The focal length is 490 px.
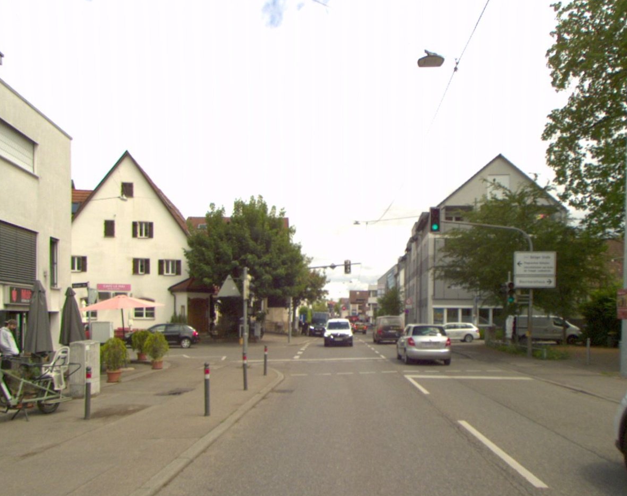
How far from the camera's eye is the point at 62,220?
57.1 feet

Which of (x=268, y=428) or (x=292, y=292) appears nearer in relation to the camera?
(x=268, y=428)

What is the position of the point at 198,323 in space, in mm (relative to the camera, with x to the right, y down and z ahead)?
(-7809, 5301, 33408)

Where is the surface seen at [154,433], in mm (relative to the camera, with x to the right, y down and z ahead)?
(-2412, 2826, 7162)

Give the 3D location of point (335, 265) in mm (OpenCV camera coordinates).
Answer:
(1670, 1366, 34910)

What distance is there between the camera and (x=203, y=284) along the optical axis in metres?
31.1

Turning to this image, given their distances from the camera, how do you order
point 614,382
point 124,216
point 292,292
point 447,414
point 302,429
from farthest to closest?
point 124,216, point 292,292, point 614,382, point 447,414, point 302,429

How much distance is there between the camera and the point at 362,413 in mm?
8413

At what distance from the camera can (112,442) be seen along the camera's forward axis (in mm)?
6749

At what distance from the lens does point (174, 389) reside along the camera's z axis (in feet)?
39.3

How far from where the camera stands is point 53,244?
664 inches

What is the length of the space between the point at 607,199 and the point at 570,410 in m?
12.8

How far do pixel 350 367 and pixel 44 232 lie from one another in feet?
35.7

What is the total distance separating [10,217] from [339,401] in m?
10.8

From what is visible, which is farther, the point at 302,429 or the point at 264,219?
the point at 264,219

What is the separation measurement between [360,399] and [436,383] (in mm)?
3348

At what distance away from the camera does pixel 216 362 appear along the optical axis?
62.4ft

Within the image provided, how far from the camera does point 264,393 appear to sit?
10.8 metres

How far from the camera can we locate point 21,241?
14902 mm

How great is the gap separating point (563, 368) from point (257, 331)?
22415mm

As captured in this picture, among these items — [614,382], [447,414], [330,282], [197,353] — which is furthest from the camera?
[330,282]

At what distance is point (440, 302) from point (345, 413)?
118 feet

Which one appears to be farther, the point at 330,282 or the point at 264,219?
the point at 330,282
